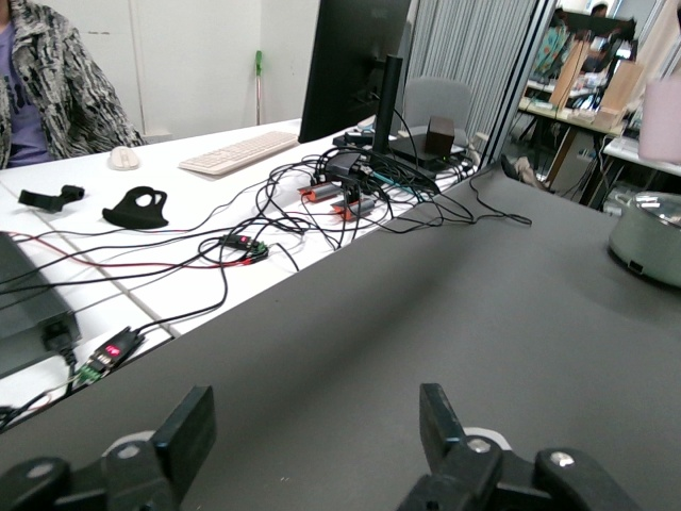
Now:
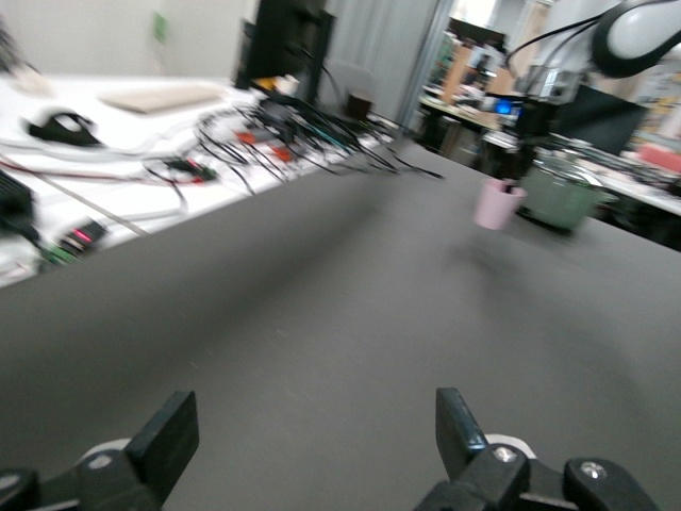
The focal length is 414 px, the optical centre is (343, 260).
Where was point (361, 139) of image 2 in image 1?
[438, 180]
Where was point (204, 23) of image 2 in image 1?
[297, 56]
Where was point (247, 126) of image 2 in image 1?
[311, 182]
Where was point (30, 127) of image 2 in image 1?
[104, 211]
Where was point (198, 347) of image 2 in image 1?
[190, 497]
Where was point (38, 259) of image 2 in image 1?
[67, 381]
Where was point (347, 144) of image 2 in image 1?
[419, 190]
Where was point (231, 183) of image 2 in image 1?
[279, 258]
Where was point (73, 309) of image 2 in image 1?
[84, 445]
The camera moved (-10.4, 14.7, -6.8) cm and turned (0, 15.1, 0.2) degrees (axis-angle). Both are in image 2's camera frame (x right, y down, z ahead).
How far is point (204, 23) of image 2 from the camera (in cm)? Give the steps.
Match in image 1: (297, 56)
Lens distortion: small
Corrected for the turn = (297, 56) rotated by (0, -15.1, -0.2) degrees = (180, 42)
Disparity in x = 180 - 204 = -24 px
Pixels from centre = 180 - 343 = -163 px
Depth = (focal length × move right - pixels from centre × move ahead) / disparity = (414 × (-10.4) - (-163) × (-6.8)) / (-24) = (-4305.6 - 1108.4) / (-24) = -5414 / (-24) = 225.6 cm
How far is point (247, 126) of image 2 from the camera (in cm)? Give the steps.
Match in image 1: (311, 182)
Lens distortion: small
Corrected for the turn = (311, 182) rotated by (0, -15.1, -0.2) degrees = (196, 178)
Disparity in y = 178 - 126 = 52 px
Pixels from centre = 178 - 260 = -82 px
Depth = (focal length × move down - pixels from centre × move ahead) / disparity = (414 × 14.7 - (-82) × (-6.8)) / 52 = (6085.8 - 557.6) / 52 = 5528.2 / 52 = 106.3 cm
